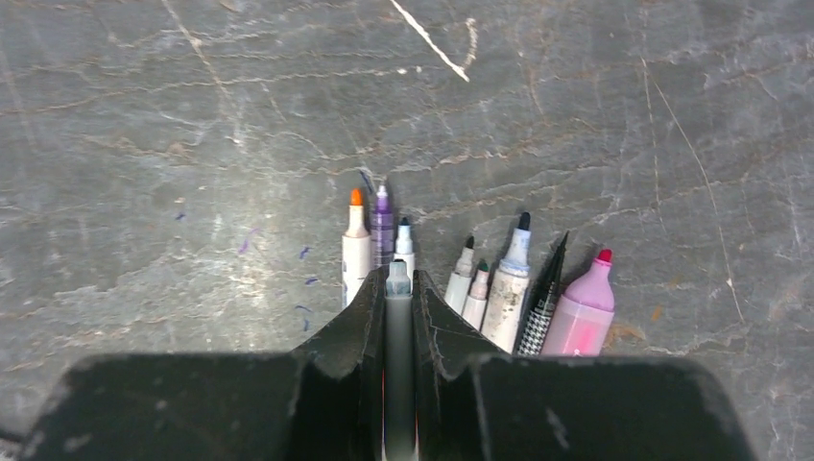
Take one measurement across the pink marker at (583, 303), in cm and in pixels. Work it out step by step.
Actual size ~ 2.3 cm
Opposite edges: (560, 295), (613, 315)
Size in the image = sqrt((613 - 560)**2 + (315 - 295)**2) = 57 px
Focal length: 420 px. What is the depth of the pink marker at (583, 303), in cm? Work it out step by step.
Depth = focal length * actual size / size in the image = 420 * 2.3 / 57 = 16.9 cm
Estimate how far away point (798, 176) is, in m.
0.18
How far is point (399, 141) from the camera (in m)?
0.18
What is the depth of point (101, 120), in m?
0.18
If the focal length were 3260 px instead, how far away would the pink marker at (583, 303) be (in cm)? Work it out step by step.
Depth = focal length * actual size / size in the image = 3260 * 2.3 / 57 = 131.5 cm
